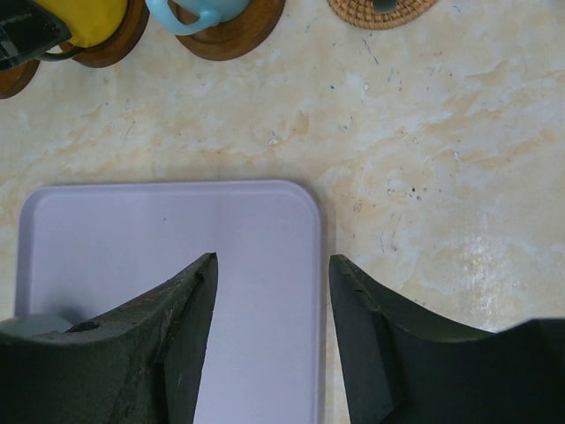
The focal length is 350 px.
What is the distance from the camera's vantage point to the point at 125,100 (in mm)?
331

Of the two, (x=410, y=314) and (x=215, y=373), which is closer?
(x=410, y=314)

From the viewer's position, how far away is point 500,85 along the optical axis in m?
0.239

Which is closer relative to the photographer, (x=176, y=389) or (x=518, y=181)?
(x=176, y=389)

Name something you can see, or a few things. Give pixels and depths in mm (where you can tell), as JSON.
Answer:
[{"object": "yellow cup", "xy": [75, 18], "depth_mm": 283}, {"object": "woven coaster", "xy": [354, 12]}, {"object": "tray", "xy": [160, 266], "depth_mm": 307}]

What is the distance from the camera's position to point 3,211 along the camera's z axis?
36.9 centimetres

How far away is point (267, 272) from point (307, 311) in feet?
0.142

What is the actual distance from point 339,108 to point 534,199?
150 millimetres

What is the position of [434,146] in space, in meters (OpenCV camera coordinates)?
(0.110, -0.050, 0.249)

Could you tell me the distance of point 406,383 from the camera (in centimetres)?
6.5

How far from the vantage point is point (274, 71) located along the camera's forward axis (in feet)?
0.945

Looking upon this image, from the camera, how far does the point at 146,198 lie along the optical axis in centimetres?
31.4

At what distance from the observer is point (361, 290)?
103mm

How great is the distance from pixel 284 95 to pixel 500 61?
0.518ft

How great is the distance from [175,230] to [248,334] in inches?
4.29

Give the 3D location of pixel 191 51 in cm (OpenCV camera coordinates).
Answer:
(-8.2, -14.6, 30.8)

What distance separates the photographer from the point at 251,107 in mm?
292

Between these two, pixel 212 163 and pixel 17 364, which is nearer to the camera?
pixel 17 364
